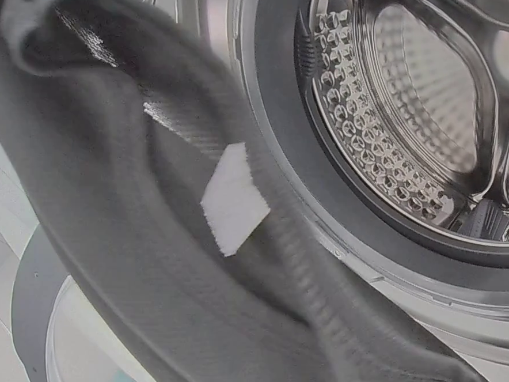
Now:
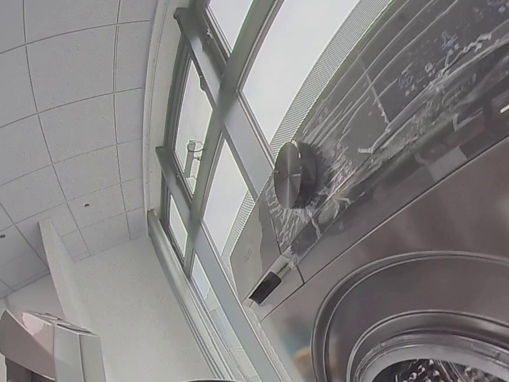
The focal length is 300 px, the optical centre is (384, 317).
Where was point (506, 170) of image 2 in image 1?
out of view
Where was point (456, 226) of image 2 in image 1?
out of view
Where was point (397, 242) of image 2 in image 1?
out of view
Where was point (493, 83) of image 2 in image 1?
out of view
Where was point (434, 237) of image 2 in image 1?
out of view
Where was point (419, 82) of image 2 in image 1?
out of view
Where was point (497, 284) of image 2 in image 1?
out of view
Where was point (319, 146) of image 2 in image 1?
out of view
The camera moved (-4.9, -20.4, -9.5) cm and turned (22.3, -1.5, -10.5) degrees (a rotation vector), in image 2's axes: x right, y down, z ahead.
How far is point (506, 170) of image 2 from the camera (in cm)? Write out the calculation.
Same point in image 1: out of view, so can't triangulate
Depth ≈ 14.2 cm
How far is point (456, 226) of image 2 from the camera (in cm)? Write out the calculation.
Same point in image 1: out of view, so can't triangulate
Depth ≈ 17.7 cm
